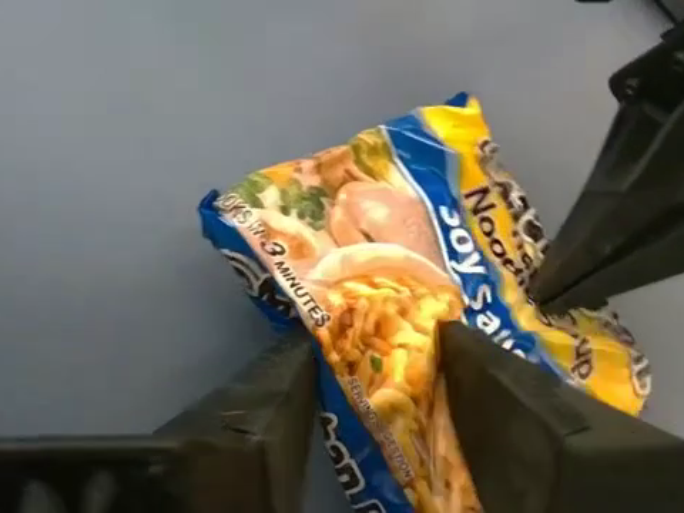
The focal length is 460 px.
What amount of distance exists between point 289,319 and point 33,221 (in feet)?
0.249

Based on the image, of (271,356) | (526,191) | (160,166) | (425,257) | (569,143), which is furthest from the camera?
(569,143)

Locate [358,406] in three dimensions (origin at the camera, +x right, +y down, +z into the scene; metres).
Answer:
(0.003, 0.030, 0.093)

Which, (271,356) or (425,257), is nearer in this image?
(271,356)

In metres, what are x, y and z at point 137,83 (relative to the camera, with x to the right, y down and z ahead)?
(-0.064, -0.054, 0.143)

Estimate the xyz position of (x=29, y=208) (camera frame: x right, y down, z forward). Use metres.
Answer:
(-0.083, -0.013, 0.120)

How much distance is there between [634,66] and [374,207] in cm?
8.1

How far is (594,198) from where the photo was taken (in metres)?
0.125

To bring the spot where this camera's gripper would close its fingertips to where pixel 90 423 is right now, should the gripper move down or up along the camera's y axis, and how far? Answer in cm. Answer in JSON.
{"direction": "down", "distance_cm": 2.1}

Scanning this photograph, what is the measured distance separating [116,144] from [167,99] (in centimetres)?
2.3

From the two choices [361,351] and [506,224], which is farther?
[506,224]

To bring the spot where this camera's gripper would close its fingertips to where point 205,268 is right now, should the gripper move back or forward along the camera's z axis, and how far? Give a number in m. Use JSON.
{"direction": "forward", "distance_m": 0.025}

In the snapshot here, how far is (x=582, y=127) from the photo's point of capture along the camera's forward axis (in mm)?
233

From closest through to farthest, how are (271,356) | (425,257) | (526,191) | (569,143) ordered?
(271,356) → (425,257) → (526,191) → (569,143)

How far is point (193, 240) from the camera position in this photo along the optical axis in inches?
5.34

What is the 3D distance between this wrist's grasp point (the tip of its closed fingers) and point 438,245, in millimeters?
27

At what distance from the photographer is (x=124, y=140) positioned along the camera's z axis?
0.447 ft

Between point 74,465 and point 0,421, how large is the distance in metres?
0.094

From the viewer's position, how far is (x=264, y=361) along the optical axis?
3.27 inches

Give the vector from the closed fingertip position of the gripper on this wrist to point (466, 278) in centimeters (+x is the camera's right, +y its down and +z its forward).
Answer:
(2.2, -1.5, 0.6)

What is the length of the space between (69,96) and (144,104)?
0.021 m

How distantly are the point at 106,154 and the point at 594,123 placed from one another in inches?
9.02

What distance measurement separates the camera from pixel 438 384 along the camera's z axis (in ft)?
0.328

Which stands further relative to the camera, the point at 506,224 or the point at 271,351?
the point at 506,224

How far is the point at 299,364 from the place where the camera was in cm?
8.2

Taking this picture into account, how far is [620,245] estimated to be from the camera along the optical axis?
0.126 m

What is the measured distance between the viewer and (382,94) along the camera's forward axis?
18.4 cm
